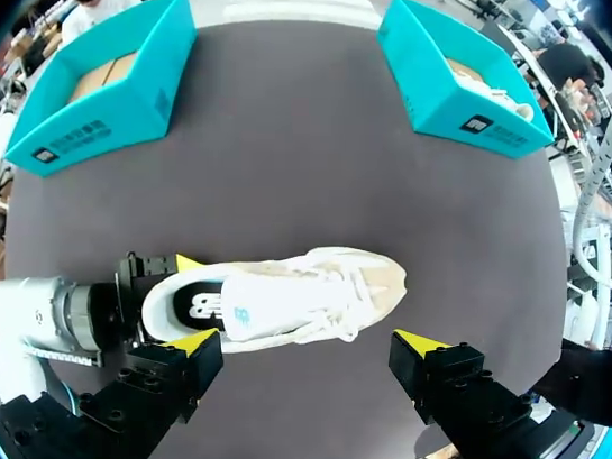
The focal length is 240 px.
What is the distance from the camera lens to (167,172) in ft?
0.975

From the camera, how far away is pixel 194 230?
29.0cm

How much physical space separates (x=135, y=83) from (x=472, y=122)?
500 millimetres

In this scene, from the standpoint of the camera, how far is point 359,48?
0.388 meters

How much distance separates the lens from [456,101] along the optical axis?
0.260 m

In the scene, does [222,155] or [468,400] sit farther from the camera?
[222,155]

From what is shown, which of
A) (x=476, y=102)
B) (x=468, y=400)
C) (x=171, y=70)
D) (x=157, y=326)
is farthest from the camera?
(x=171, y=70)

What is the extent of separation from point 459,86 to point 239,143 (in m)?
0.323

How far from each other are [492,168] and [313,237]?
1.394ft

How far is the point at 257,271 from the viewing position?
216 mm

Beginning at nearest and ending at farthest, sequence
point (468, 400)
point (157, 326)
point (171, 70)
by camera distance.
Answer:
point (468, 400) < point (157, 326) < point (171, 70)

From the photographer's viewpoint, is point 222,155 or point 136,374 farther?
point 222,155

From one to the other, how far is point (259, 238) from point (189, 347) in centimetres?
21.8

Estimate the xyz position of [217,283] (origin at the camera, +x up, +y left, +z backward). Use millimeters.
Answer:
(-58, 97, -241)

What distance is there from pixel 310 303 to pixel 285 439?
0.253m

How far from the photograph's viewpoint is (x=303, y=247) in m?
0.304

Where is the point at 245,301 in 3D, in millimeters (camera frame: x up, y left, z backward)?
(-65, 56, -204)

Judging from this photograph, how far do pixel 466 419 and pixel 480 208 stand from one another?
44.0cm

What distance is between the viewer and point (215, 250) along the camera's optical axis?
28.9 centimetres

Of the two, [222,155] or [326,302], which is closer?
[326,302]

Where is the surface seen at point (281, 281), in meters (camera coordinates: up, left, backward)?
(-0.047, 0.022, -0.211)

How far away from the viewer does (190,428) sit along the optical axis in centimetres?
23.4

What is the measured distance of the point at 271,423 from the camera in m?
0.255
